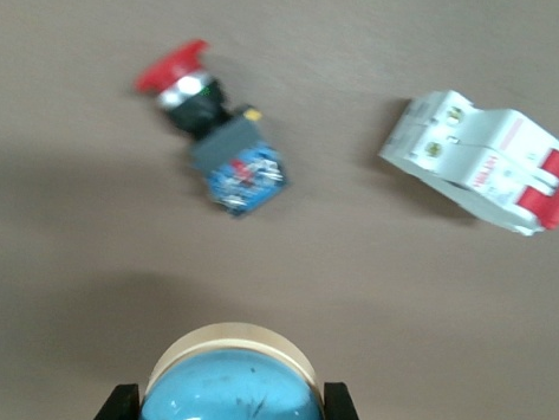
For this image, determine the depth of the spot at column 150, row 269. 24.1 cm
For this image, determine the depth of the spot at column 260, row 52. 23.1 cm
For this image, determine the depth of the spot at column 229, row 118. 21.1 cm
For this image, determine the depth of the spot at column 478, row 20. 24.5 cm
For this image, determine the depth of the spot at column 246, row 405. 12.2 cm
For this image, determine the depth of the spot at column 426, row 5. 23.9 cm
